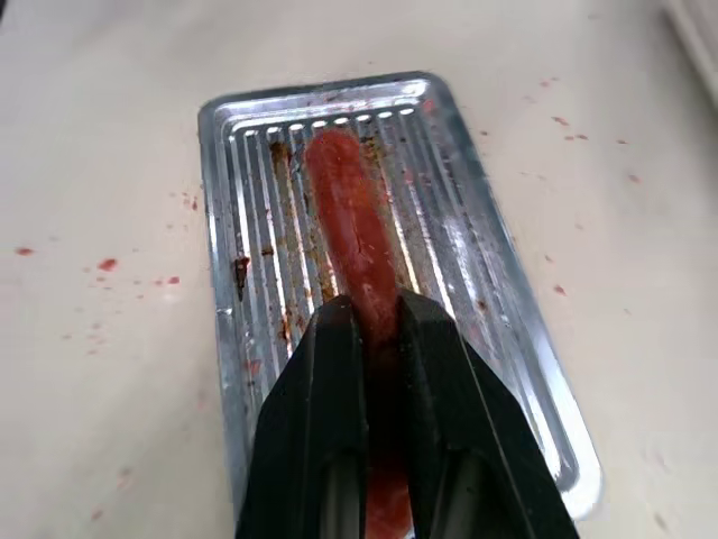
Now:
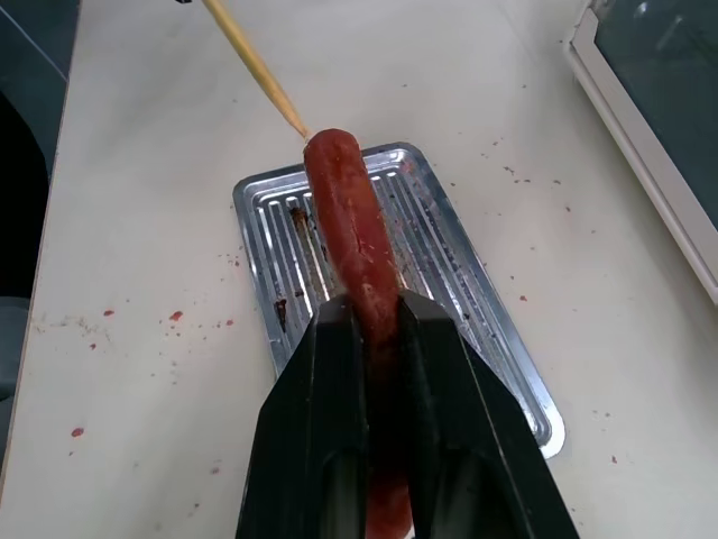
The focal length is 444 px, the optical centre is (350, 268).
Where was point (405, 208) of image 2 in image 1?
[419, 156]
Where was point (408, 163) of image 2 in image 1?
[430, 100]
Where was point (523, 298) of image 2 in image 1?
[559, 289]
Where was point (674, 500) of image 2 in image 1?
out of view
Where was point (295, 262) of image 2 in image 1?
[268, 211]
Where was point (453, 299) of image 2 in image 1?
[466, 280]
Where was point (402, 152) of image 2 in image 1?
[423, 84]
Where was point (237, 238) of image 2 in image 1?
[197, 174]
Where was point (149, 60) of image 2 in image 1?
out of view
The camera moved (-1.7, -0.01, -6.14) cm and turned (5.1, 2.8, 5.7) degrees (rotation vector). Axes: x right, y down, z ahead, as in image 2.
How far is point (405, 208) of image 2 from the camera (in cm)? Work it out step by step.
Same point in image 1: (419, 156)
Lens distortion: small
Without the rotation = (419, 156) rotated by (-5.1, -2.8, -5.7) degrees = (387, 193)
Parallax in x = 387 − 405 = -18 px
Pixels from centre = 387 − 350 = 37 px
Depth = (focal length × move right − pixels from centre × move ahead) ÷ parallax = (444 × (-1.7) − 37 × (-6.14)) ÷ (-18) = (-754.8 − (-227.18)) ÷ (-18) = -527.62 ÷ (-18) = 29.3 cm
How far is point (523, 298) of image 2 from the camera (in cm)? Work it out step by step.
Same point in image 1: (559, 289)
Lens distortion: small
Without the rotation = (559, 289) rotated by (-5.1, -2.8, -5.7) degrees = (537, 308)
Parallax in x = 537 − 523 = 14 px
Pixels from centre = 537 − 350 = 187 px
Depth = (focal length × move right − pixels from centre × move ahead) ÷ parallax = (444 × (-1.7) − 187 × (-6.14)) ÷ 14 = (-754.8 − (-1148.18)) ÷ 14 = 393.38 ÷ 14 = 28.1 cm
